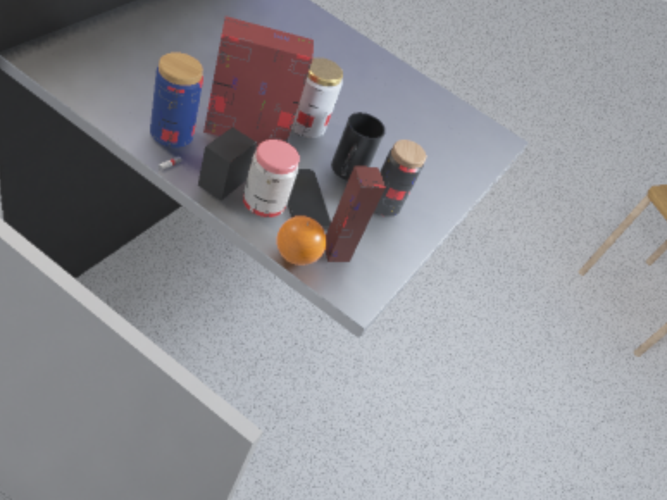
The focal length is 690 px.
What's the z-distance of the box at <354, 212> from the camera?
Answer: 1.10 metres.
Camera distance of the spot at <342, 381>?
Answer: 2.06 metres.
Does the jar at <317, 99> lie beyond 0.5 metres of the camera?
Answer: Yes.
What distance is the mug at <357, 145> from the camera at?
Answer: 1.27 metres.
What's the camera's distance to the spot at <216, 92>?
Answer: 1.25 metres.
